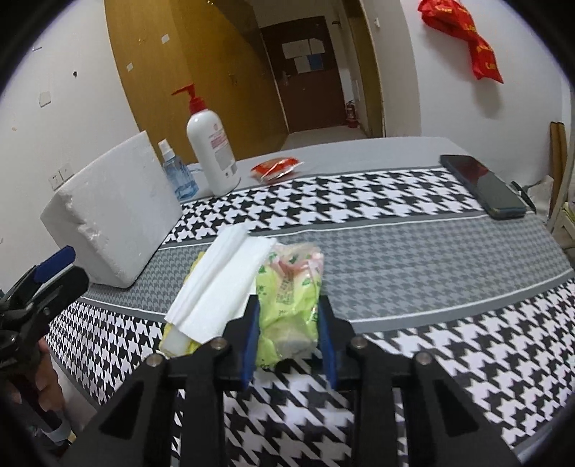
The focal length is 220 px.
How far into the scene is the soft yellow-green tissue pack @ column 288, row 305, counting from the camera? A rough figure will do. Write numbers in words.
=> eleven centimetres
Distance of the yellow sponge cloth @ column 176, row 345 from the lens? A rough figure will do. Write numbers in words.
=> fourteen centimetres
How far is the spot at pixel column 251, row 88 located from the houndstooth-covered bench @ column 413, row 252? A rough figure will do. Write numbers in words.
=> two hundred fifty-two centimetres
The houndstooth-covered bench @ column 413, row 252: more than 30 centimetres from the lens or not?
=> no
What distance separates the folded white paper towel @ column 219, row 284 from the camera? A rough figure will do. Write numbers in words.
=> seventeen centimetres
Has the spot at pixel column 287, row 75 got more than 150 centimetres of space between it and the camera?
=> yes
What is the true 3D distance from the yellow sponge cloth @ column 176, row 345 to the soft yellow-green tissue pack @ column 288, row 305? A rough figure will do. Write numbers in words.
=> ten centimetres
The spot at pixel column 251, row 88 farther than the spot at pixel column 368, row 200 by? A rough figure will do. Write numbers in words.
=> one hundred seventy centimetres
